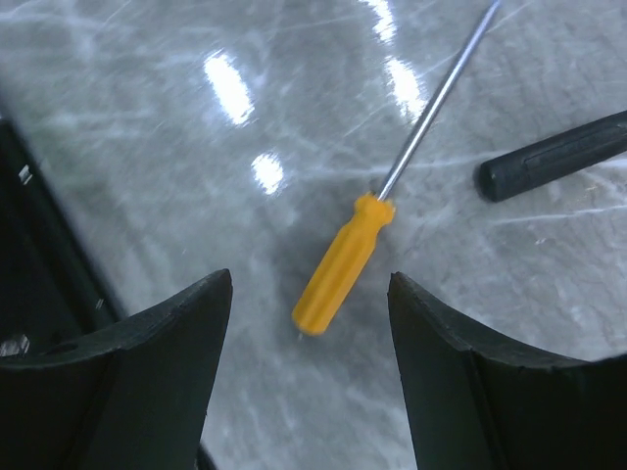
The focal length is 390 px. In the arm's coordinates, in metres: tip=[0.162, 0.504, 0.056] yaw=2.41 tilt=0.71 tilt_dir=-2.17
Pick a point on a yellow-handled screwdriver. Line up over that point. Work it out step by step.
Yellow-handled screwdriver: pixel (351, 249)
Where the gripper would land: (317, 262)
Gap right in the image ~ 0.016 m
Gap up in the image ~ 0.008 m
Image right, in the arm's axes = (cos(yaw), sin(yaw)) = (cos(2.41), sin(2.41)) = (-0.744, 0.668)
Image up, in the arm's axes = (-sin(yaw), cos(yaw)) = (-0.668, -0.744)
Move = gap right * image right + gap up * image up = 0.016 * (-0.744, 0.668) + 0.008 * (-0.668, -0.744) = (-0.017, 0.005) m
New position = tip + move = (0.162, 0.504) + (-0.017, 0.005) = (0.145, 0.509) m
Length of the move = sqrt((-0.017)**2 + 0.005**2) = 0.018 m
Lined up already (within 0.02 m)? 0.018 < 0.02, so yes
